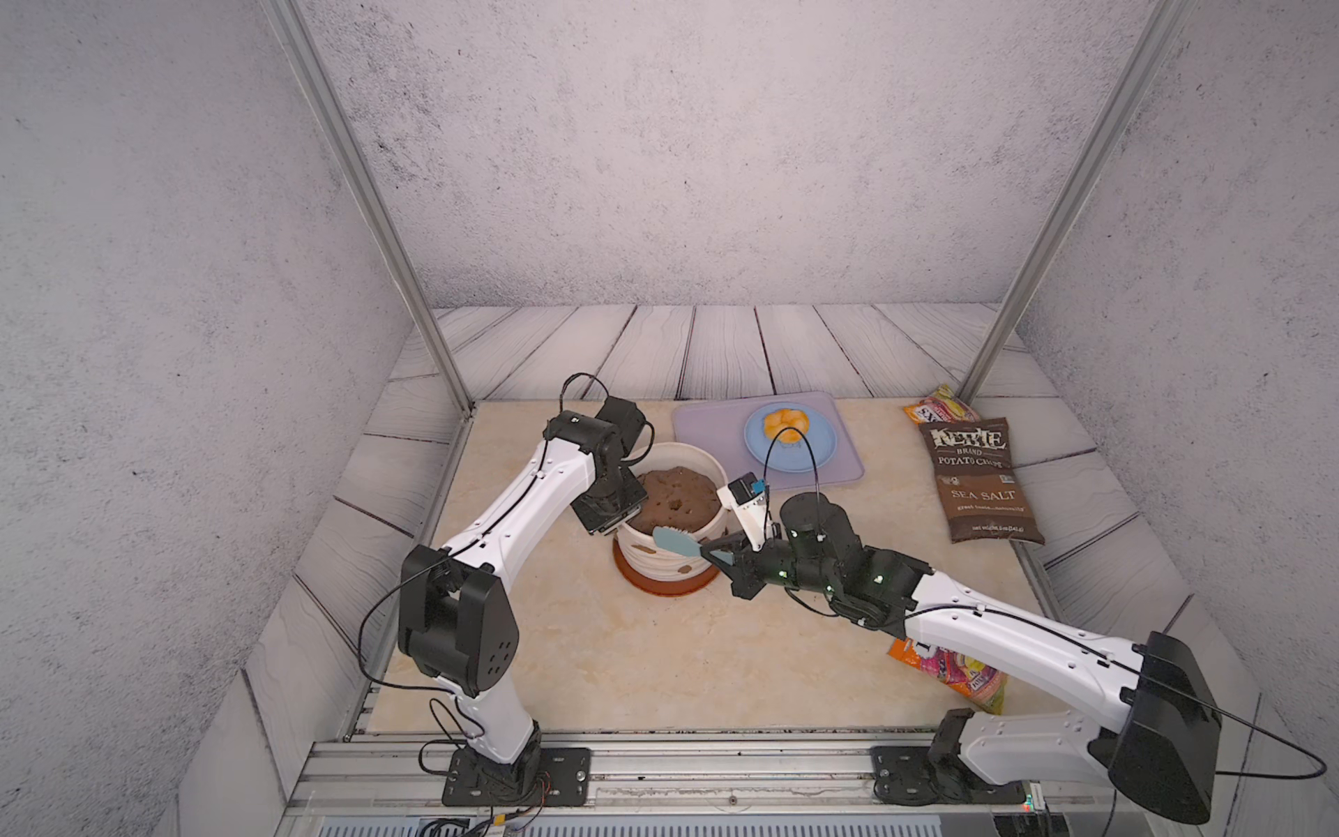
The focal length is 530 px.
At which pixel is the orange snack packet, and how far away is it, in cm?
(941, 406), 117.3 cm
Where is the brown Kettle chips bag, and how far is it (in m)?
(981, 500), 1.028 m
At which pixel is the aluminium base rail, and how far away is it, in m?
(655, 773), 0.760 m
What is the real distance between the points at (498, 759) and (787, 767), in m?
0.40
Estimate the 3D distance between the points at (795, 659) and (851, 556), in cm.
36.0
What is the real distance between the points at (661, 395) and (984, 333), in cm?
72.0
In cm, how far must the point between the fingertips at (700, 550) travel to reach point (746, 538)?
10.1
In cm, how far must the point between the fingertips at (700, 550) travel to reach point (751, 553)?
10.4
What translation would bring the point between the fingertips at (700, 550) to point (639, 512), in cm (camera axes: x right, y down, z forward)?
-8.8, -4.8, 4.4
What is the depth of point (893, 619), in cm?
53.8
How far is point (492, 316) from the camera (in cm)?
109.1
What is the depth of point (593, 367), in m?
1.20
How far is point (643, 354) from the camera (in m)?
1.17
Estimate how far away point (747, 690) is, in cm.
82.9
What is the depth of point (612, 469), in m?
0.65
